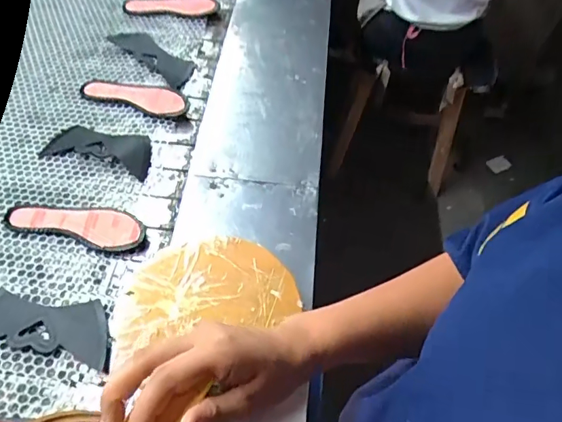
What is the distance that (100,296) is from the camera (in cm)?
71.8

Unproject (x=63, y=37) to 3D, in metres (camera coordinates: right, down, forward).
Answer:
(-0.481, -0.382, 1.021)

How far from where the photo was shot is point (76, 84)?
96.5 cm

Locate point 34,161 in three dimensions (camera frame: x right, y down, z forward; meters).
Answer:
(-0.456, -0.091, 0.855)

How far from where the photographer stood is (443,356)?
261 mm

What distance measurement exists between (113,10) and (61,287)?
2.358 ft

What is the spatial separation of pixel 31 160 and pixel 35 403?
44.6cm

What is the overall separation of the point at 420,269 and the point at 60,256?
58.8 cm

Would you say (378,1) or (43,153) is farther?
(378,1)

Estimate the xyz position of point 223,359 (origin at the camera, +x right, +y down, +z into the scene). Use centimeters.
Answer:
(-3.5, 9.1, 28.3)

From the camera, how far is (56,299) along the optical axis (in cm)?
70.9

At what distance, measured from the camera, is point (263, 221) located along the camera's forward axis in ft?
2.559

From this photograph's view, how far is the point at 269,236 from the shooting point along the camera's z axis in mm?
769

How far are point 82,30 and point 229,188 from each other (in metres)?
0.572

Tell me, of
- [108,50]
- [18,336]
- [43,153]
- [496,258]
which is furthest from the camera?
[108,50]

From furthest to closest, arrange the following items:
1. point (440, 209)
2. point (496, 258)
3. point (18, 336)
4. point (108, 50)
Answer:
point (440, 209), point (108, 50), point (18, 336), point (496, 258)

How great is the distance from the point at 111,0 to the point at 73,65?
24.2 centimetres

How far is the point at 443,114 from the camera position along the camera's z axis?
4.912 ft

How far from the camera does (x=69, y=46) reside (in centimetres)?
101.4

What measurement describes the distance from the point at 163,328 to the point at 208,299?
2.72 inches

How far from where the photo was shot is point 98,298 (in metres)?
0.713

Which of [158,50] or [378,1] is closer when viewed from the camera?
[158,50]

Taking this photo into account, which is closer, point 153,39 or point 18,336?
point 18,336
